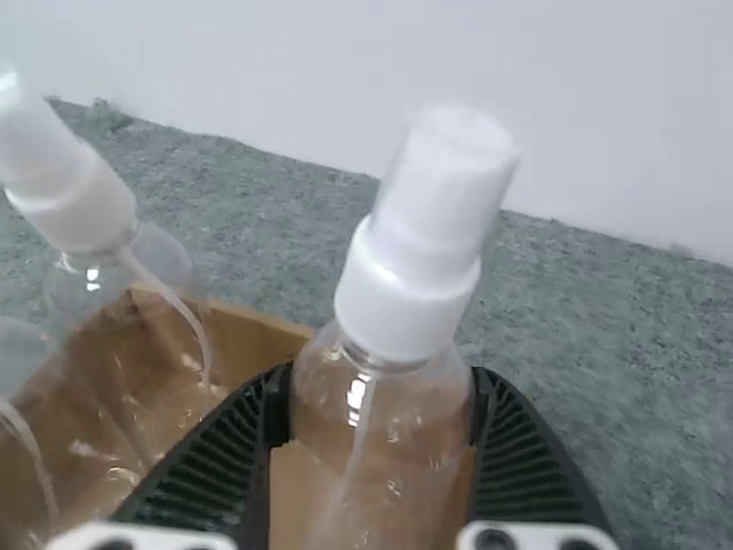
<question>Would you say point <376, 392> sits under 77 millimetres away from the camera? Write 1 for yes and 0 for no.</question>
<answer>0</answer>
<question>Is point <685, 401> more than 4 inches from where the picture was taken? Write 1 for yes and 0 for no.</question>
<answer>1</answer>
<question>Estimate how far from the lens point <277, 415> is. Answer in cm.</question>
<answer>11.5 centimetres</answer>
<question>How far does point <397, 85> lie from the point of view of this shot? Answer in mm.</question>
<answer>304 millimetres</answer>
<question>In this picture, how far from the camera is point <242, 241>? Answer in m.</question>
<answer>0.312 metres</answer>
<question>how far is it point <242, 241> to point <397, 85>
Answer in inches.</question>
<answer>5.2 inches</answer>
